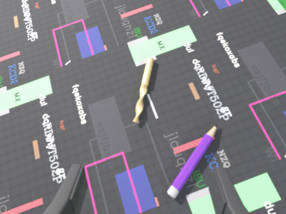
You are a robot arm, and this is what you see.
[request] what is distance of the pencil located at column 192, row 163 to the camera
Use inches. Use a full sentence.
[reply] The pencil located at column 192, row 163 lies at roughly 8.8 in from the camera.
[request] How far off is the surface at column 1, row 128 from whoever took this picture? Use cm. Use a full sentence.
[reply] The range from the camera to the surface at column 1, row 128 is 27.0 cm.
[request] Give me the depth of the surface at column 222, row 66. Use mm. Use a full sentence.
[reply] In this image, the depth of the surface at column 222, row 66 is roughly 260 mm.
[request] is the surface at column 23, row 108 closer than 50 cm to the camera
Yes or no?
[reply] Yes.
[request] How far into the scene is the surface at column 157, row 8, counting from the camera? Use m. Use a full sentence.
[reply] The surface at column 157, row 8 lies at roughly 0.297 m from the camera.
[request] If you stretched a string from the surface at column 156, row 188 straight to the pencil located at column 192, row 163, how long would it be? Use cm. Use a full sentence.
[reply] Taking depth into account, the surface at column 156, row 188 and the pencil located at column 192, row 163 are 4.6 cm apart.
